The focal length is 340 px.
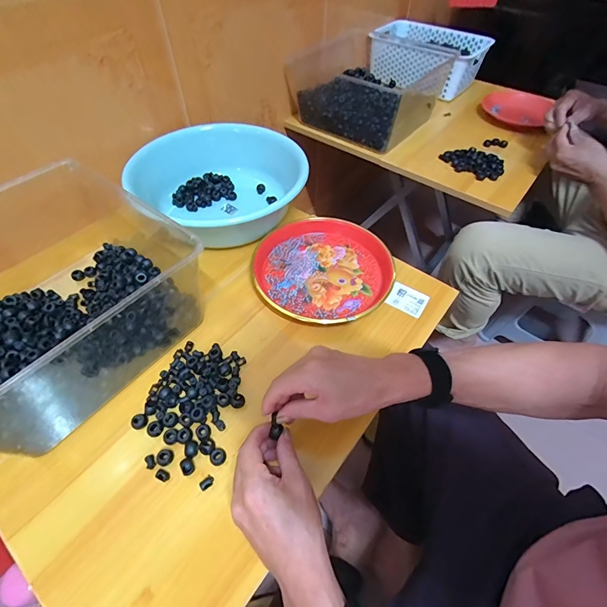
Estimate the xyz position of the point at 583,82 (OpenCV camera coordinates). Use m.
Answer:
(1.308, -1.032, 1.599)

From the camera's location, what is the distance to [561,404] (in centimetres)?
35.1

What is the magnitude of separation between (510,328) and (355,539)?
707 mm

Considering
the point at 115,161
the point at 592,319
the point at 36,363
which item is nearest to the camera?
the point at 36,363

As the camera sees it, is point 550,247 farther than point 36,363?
Yes

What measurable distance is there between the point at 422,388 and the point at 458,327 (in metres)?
0.58

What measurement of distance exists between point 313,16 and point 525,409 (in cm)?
90.5

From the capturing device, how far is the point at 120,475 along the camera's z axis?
0.38 m

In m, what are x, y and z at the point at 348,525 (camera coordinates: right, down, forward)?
(0.087, 0.434, 0.669)

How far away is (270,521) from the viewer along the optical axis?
0.30 metres

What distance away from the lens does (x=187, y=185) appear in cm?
66.6

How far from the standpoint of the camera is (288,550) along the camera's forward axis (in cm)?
29.8

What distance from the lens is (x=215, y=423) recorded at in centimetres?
40.7

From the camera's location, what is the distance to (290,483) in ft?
1.08

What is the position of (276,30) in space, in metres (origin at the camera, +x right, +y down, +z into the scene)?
(-0.065, -0.649, 0.813)

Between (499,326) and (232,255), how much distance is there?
2.706 ft

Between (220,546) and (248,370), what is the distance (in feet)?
0.63

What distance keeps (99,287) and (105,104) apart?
0.29 m

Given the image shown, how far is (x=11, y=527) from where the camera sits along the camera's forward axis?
34.3 centimetres

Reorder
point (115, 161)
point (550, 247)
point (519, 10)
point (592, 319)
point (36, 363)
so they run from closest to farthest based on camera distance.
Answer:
1. point (36, 363)
2. point (115, 161)
3. point (550, 247)
4. point (592, 319)
5. point (519, 10)

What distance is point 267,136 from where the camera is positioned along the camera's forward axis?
63.1 cm

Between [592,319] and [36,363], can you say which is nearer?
[36,363]
